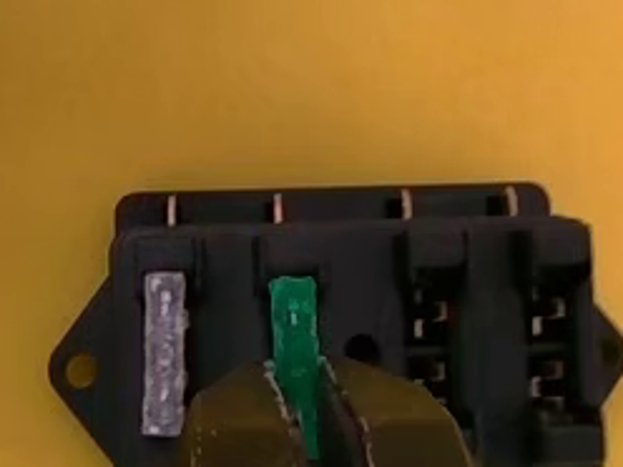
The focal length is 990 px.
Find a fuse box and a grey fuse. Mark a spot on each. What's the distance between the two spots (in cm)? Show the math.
Fuse box: at (460, 330), depth ≈ 12.6 cm
Grey fuse: at (162, 355), depth ≈ 12.2 cm
Gap in the image plane ≈ 3.8 cm
Depth gap = 12.6 - 12.2 = 0.4 cm
Total distance = √(gap in the image plane² + depth gap²) = √(3.8² + 0.4²) = 3.8 cm
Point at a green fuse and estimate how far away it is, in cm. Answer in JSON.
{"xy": [290, 325], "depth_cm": 10.6}
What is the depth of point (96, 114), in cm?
15.2
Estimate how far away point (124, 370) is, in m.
0.130
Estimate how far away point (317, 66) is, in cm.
15.4
